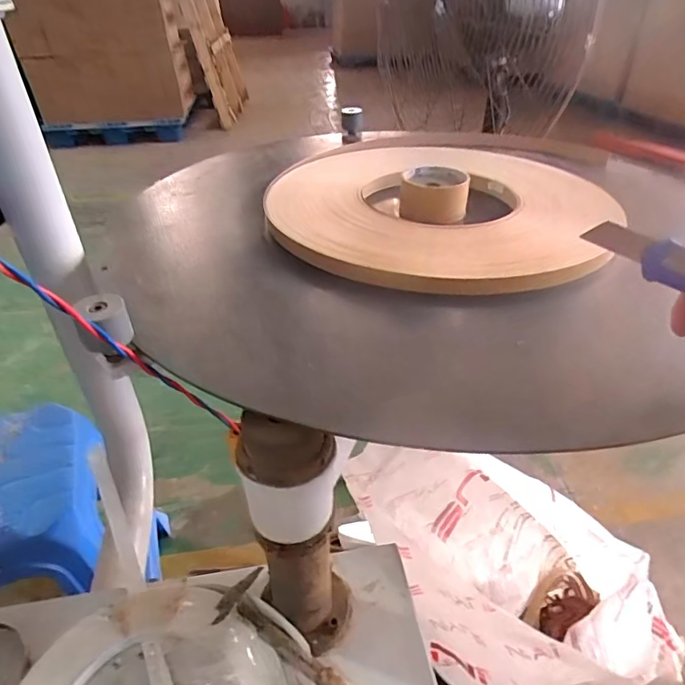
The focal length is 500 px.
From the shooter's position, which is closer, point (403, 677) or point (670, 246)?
point (670, 246)

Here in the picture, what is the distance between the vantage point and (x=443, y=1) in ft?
3.040

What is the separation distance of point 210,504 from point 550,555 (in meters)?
0.798

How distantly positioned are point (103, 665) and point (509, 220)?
0.622 meters

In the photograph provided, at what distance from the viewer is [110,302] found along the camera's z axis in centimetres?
39.7

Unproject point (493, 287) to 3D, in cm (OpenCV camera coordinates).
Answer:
(14.2, -5.2, 47.3)

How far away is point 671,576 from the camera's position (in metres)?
1.115

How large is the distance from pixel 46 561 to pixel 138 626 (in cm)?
31.8

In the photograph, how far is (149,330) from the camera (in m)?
0.422

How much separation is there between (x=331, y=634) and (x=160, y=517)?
2.694 ft

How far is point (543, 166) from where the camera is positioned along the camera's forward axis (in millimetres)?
751

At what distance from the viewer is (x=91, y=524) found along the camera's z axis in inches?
30.59

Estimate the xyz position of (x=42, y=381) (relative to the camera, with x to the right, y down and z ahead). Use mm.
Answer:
(-907, 118, 1518)

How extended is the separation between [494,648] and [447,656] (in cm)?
13.6

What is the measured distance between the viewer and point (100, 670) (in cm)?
49.3

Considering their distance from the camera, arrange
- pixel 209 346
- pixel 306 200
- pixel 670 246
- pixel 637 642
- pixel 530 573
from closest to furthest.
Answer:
pixel 670 246 → pixel 209 346 → pixel 637 642 → pixel 306 200 → pixel 530 573

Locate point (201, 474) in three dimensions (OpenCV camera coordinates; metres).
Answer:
(-0.379, 0.355, 1.353)

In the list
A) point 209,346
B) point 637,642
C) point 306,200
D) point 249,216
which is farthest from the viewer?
point 249,216

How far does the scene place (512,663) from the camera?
1.847 feet

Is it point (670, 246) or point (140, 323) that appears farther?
point (140, 323)

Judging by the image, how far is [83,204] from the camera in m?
2.590

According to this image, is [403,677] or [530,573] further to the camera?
[530,573]

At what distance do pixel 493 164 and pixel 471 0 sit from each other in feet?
1.159
